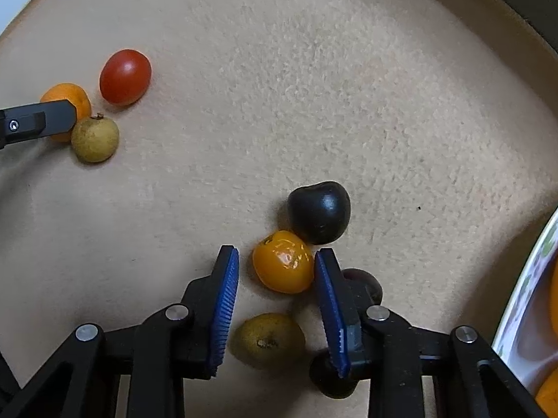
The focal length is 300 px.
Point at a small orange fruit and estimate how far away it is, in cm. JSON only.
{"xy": [283, 263], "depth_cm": 11.6}
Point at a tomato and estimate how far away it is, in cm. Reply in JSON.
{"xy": [125, 75], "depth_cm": 14.1}
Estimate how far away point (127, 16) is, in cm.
17.3
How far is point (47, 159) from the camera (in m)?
0.161
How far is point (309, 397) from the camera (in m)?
0.118
